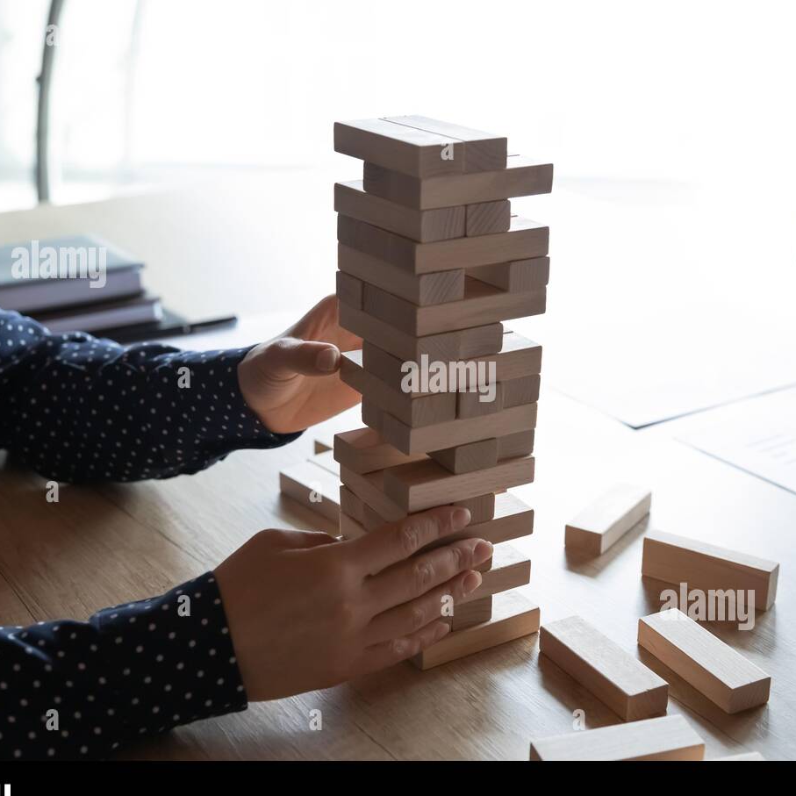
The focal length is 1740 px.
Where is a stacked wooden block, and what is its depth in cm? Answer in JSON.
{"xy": [443, 345], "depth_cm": 78.4}
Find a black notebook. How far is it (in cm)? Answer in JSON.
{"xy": [52, 272], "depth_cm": 123.4}
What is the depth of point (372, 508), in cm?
83.7
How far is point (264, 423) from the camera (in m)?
0.974
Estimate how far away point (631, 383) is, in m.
1.164
